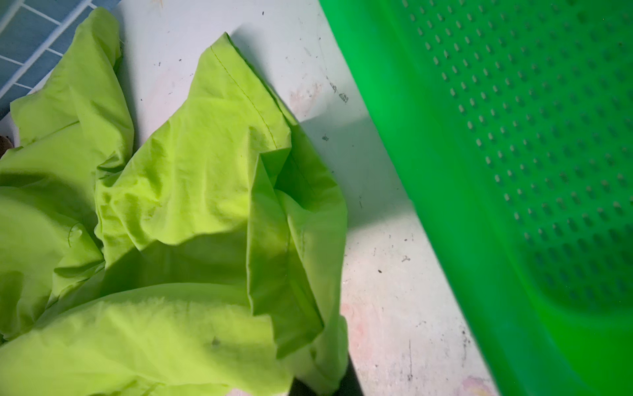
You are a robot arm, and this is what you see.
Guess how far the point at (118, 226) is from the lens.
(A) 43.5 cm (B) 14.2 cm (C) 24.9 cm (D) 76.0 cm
C
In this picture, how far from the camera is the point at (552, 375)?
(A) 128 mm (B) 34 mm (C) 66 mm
A
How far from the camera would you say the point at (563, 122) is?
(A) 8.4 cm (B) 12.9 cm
B
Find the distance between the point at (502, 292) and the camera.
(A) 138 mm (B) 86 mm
A
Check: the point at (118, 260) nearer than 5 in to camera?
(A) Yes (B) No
B
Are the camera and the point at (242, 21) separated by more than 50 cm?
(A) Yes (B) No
B
